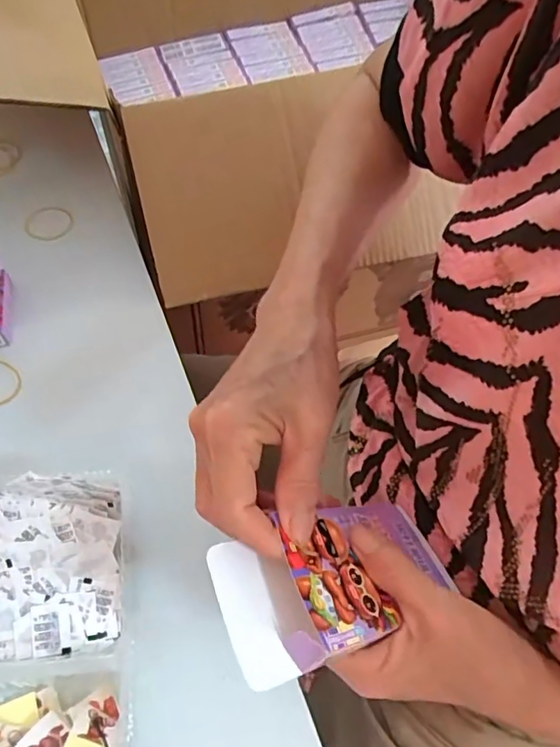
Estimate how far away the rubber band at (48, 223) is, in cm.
52.9
